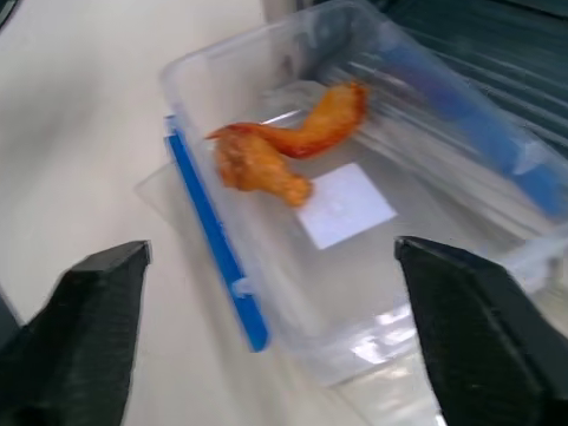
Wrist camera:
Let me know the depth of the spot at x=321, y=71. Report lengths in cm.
Looks like 35.5 cm.
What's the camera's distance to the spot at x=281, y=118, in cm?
Depth: 34.7 cm.
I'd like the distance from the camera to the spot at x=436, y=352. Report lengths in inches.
Roughly 3.3 in.
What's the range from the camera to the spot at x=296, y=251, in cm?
Depth: 29.6 cm.
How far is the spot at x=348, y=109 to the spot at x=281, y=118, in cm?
It comes to 5.9 cm.
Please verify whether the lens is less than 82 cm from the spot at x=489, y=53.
yes
